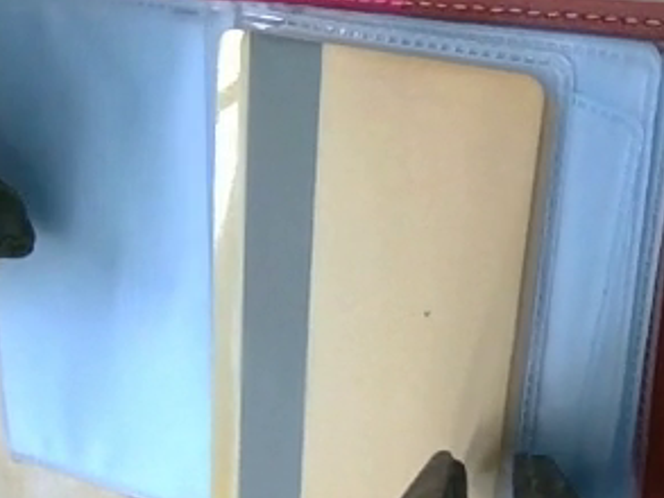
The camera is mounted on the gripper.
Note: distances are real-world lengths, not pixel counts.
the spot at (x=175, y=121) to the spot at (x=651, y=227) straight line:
8.9 cm
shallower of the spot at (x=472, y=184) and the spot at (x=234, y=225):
the spot at (x=472, y=184)
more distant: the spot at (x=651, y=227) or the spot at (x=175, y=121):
the spot at (x=175, y=121)
